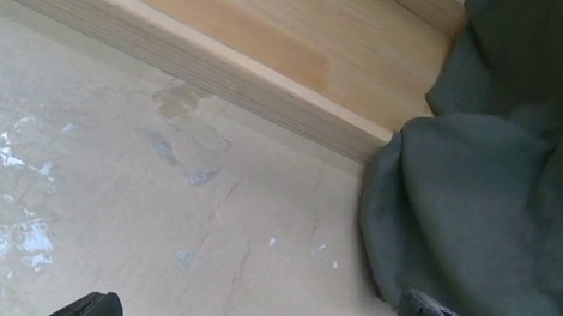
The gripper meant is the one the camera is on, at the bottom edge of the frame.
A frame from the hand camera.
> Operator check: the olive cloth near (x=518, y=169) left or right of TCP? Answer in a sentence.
It's right for the olive cloth near (x=518, y=169).
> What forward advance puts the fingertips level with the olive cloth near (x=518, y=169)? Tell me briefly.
24.6 centimeters or so.
